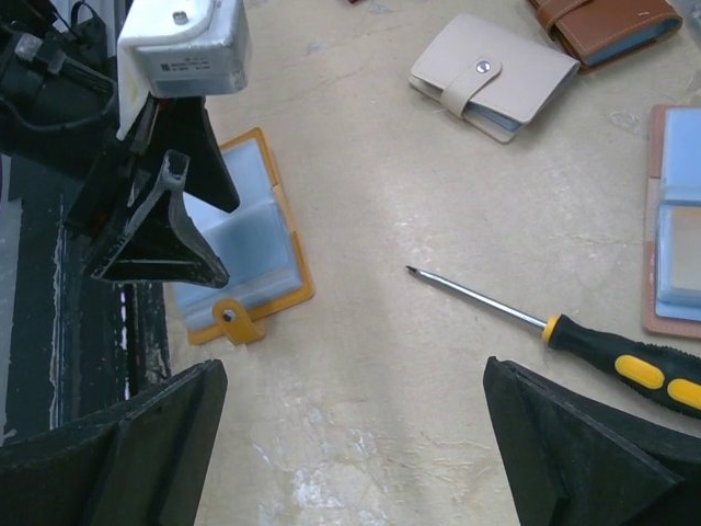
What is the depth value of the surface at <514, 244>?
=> 31.8 cm from the camera.
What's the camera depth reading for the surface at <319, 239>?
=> I'd estimate 36.6 cm.
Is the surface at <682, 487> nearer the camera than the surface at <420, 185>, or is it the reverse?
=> The surface at <682, 487> is closer.
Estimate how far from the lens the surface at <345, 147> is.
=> That's 39.2 cm.
